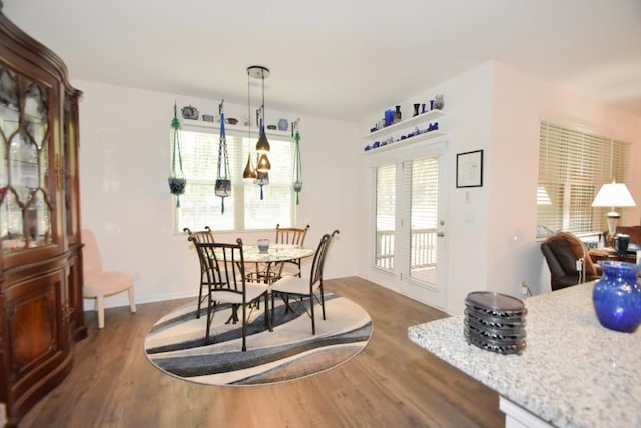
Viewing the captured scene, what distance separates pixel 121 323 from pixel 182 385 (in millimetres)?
1568

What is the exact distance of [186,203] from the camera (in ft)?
13.4

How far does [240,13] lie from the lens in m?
2.25

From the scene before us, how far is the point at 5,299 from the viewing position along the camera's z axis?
1.67m

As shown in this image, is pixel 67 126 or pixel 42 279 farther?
pixel 67 126

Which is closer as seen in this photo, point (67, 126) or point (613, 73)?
point (67, 126)

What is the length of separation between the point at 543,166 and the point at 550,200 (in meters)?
0.47

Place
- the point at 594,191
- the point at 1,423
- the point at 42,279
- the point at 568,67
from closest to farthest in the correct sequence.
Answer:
the point at 1,423 < the point at 42,279 < the point at 568,67 < the point at 594,191

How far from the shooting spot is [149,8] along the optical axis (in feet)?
7.20

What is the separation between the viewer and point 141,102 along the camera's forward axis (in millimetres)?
3771

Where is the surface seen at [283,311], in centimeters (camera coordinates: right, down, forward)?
(-42, 113, 349)

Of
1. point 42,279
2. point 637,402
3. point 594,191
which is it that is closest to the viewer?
point 637,402

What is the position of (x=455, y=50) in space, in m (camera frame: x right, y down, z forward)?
(1.26, -1.53, 2.80)

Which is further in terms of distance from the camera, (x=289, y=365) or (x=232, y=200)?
(x=232, y=200)

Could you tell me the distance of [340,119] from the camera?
5.07m

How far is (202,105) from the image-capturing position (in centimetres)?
412

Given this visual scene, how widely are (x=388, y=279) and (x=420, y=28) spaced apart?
10.8 ft

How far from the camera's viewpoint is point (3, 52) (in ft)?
5.43

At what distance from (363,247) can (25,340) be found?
4218 mm

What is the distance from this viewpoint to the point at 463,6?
2.17 m

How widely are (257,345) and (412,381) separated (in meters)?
1.31

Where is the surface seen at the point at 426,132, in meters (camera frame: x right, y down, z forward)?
(1.28, -0.98, 3.63)

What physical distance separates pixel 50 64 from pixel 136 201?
2.05 metres
